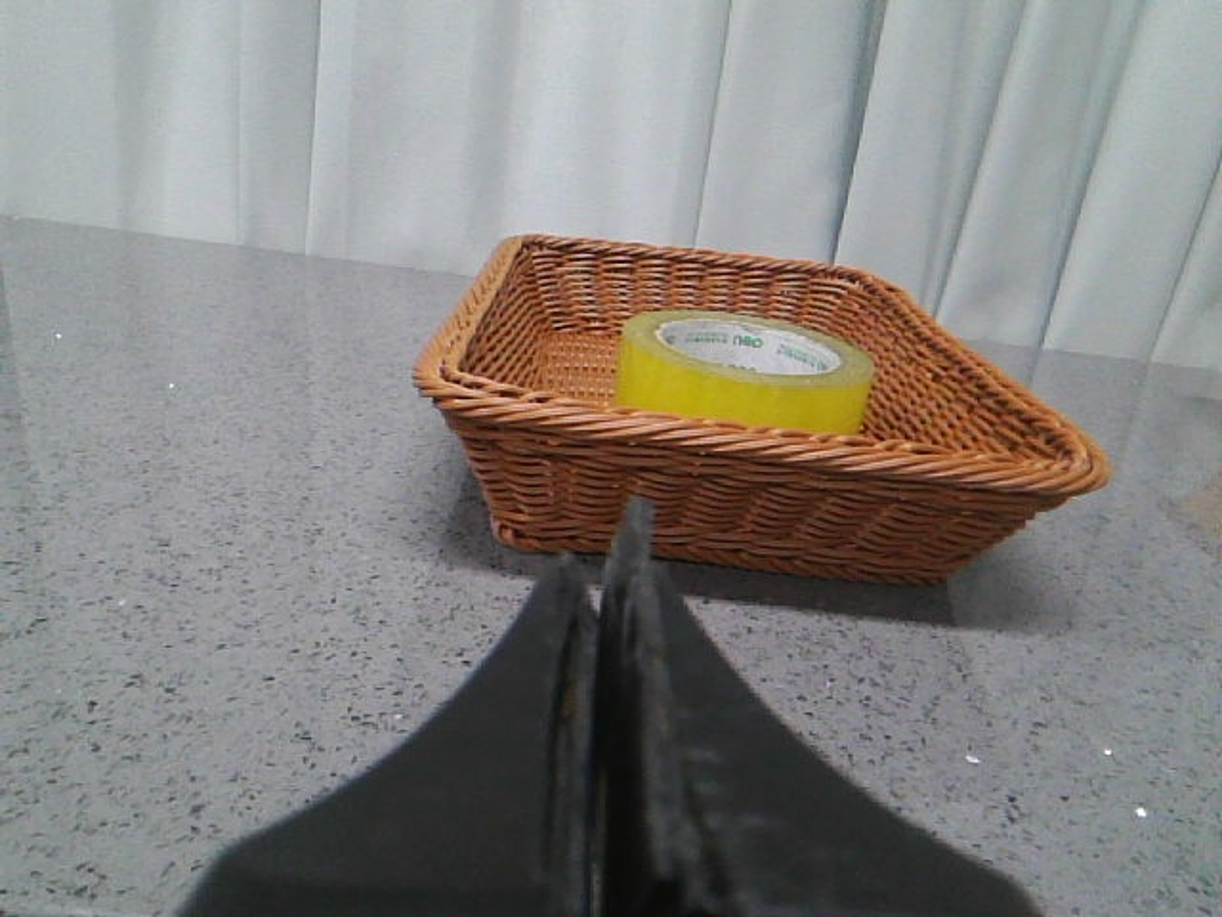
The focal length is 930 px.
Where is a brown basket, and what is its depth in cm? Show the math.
Pixel: (957, 457)
Edges: (416, 381), (1091, 442)
Apparent span = √((1091 − 416)² + (442 − 381)²) = 678 px
Actual span ≈ 23.6 cm
Distance = focal length × actual span / apparent span = 930 × 23.6 / 678 = 32.4 cm
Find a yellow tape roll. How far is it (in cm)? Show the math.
Pixel: (676, 381)
Edges: (619, 352), (868, 387)
Apparent span = √((868 − 619)² + (387 − 352)²) = 251 px
Actual span ≈ 10.4 cm
Distance = focal length × actual span / apparent span = 930 × 10.4 / 251 = 38.5 cm
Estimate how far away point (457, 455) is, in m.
0.42
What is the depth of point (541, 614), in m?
0.10
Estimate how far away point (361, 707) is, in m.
0.25
